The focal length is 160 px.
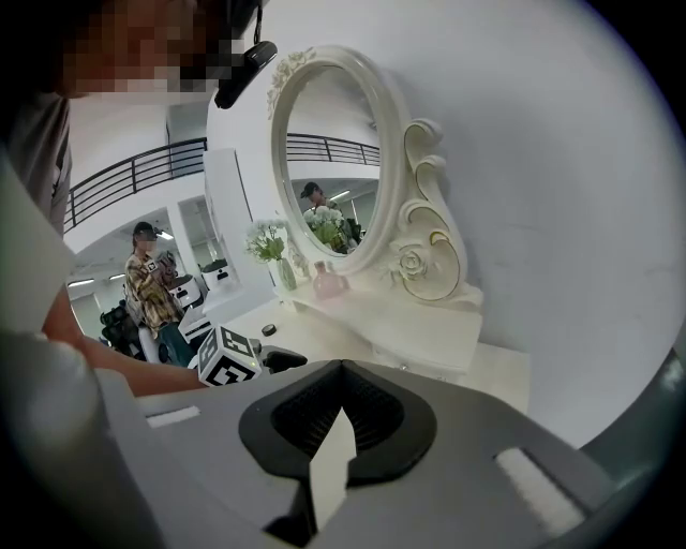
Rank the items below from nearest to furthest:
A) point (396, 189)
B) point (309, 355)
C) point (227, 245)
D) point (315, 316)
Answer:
point (396, 189)
point (309, 355)
point (315, 316)
point (227, 245)

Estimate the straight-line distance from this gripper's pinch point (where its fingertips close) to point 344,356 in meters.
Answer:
0.284

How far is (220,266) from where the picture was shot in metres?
2.078

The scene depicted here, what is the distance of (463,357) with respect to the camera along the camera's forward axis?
0.177m

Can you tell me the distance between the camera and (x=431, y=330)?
0.800 ft

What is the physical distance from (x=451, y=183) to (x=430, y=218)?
0.218 ft

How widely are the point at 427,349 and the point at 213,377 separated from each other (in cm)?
29.8

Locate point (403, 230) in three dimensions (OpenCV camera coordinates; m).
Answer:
(0.112, -0.090, 0.282)

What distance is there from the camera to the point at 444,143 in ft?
0.598

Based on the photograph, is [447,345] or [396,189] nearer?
[447,345]

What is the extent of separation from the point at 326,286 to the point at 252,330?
37.2cm

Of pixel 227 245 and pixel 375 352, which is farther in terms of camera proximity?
pixel 227 245

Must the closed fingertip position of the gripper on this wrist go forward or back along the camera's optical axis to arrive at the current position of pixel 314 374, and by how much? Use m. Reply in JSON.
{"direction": "back", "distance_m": 0.019}

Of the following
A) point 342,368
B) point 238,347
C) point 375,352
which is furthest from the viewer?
point 375,352

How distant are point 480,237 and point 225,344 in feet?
1.334

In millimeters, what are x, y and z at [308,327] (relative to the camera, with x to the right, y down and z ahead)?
(-113, 160, 510)

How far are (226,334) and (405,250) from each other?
12.97 inches

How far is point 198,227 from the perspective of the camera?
8.648ft

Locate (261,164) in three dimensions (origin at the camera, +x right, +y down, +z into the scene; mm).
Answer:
(-416, -581, 675)

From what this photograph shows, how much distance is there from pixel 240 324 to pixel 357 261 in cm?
60.7

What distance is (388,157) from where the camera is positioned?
0.767 feet

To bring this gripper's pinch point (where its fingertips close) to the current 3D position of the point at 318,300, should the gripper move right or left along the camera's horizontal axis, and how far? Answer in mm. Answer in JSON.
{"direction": "left", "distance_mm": 63}

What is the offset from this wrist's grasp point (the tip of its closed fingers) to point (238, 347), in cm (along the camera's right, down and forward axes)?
(-13.9, 4.4, 8.8)

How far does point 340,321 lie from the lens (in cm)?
34.9

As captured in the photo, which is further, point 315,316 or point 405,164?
point 315,316

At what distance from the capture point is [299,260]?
0.642 metres

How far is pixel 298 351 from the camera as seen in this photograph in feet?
1.352
